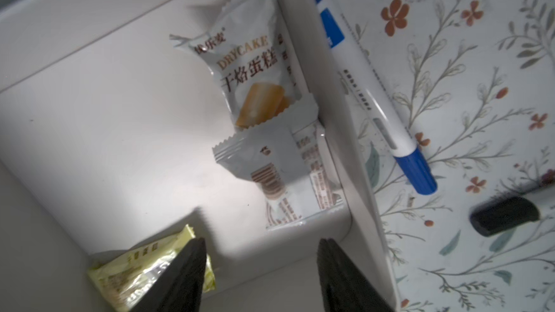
Q1. If the blue-capped pen at (375, 87) were turned to face away from the black cap at (502, 216), which way would it face in the image, left or right?
(a) left (b) right
A1. (a) left

Q2. If the blue-capped pen at (375, 87) were moved halfway toward the black cap at (502, 216), would it then be left of the black cap at (502, 216) in the camera's view?
(a) no (b) yes
A2. (b) yes

